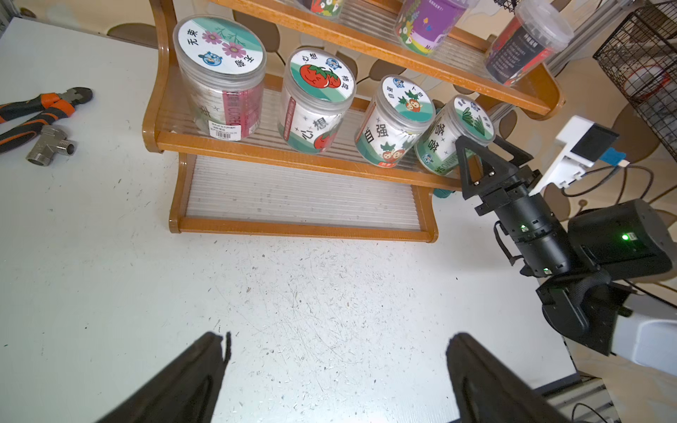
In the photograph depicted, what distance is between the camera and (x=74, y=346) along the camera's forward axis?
285 millimetres

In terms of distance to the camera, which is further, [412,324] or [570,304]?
[412,324]

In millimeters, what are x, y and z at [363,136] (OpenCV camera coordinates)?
(37, -100, 338)

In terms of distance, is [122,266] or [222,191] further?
[222,191]

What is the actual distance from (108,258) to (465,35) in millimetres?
569

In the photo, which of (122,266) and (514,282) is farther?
(514,282)

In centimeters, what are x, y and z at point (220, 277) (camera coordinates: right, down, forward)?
(-18.3, 9.6, 36.7)

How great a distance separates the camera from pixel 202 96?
24.0 cm

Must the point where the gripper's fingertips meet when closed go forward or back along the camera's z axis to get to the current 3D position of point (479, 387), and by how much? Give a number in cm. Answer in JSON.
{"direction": "back", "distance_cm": 1.8}

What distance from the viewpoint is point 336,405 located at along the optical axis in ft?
1.156

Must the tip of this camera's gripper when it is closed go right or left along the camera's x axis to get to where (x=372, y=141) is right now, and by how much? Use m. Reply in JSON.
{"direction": "right", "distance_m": 0.049}

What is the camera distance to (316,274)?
0.419m

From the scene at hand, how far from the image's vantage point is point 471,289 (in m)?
0.522

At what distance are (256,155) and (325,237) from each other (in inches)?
7.97

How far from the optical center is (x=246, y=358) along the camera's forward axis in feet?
1.106

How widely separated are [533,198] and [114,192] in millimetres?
606

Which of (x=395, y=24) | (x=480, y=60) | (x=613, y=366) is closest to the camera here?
(x=395, y=24)

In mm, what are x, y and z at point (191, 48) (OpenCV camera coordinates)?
(-135, -141, 218)

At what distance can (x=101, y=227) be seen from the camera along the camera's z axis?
13.41 inches

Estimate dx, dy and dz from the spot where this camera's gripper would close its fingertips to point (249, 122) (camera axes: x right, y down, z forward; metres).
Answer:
(-0.107, -0.150, 0.190)

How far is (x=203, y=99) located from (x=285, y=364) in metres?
0.344

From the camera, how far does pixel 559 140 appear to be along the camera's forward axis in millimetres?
284

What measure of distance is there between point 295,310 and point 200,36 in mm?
352

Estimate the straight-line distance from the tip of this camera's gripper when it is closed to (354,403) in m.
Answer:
0.350

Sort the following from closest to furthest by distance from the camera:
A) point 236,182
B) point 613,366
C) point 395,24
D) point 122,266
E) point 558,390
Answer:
point 395,24 < point 122,266 < point 236,182 < point 558,390 < point 613,366

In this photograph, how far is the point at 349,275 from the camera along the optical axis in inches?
17.29

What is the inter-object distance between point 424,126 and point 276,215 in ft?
0.929
